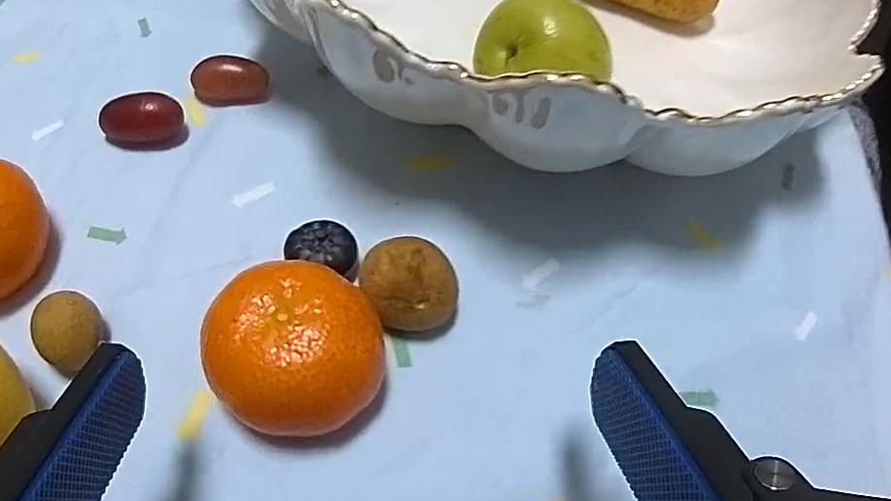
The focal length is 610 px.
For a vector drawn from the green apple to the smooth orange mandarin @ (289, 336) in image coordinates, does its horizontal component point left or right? left
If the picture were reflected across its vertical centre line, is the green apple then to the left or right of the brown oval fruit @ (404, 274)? left
